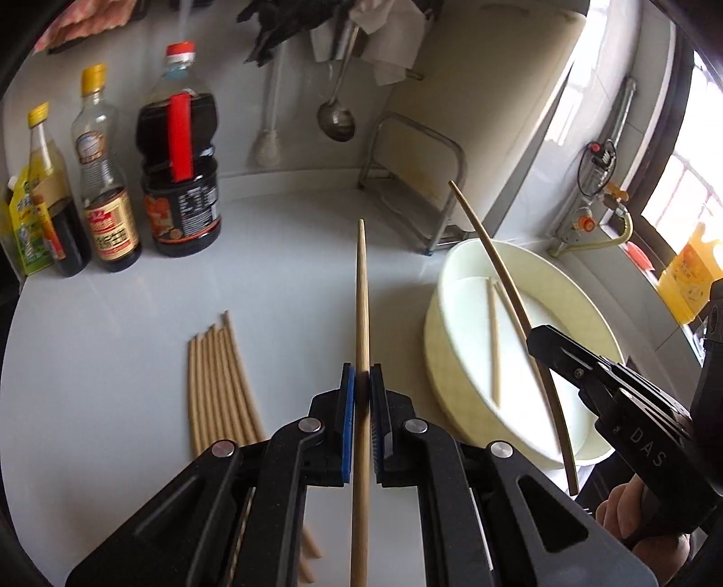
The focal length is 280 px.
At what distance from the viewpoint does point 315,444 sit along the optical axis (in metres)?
0.074

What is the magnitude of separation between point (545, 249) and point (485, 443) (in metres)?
0.532

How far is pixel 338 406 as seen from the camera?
89 millimetres

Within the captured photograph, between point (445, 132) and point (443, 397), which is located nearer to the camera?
point (443, 397)

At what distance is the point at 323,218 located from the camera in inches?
16.06

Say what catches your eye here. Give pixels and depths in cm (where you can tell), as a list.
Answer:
- basin (441,325): 21.5 cm
- white counter (280,253): 33.6 cm
- metal rack (460,170): 30.3 cm
- gripped stick (502,271)
- ladle (335,118): 33.2 cm

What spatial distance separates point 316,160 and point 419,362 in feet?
1.218

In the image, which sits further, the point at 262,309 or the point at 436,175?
the point at 436,175

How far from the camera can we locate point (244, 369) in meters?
0.225

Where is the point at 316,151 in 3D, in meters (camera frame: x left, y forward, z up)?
(0.076, 0.418, 0.257)

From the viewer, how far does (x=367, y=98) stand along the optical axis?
1.233 feet

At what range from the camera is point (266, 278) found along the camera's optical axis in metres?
0.302

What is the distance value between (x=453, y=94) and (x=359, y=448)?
16.68 inches

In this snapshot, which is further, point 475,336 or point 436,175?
point 436,175

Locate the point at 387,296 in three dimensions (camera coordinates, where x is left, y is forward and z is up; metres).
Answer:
(-0.030, 0.324, 0.006)

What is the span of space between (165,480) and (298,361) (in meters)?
0.164

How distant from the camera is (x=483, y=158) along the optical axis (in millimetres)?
286

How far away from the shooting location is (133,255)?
10.26 inches
